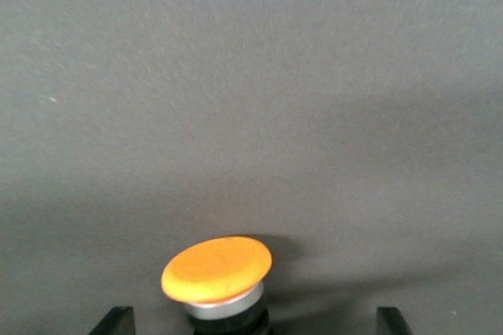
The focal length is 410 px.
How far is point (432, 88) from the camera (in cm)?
14.7
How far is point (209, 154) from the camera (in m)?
0.157
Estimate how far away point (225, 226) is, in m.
0.164
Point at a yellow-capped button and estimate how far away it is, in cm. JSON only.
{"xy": [215, 270], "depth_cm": 14.7}
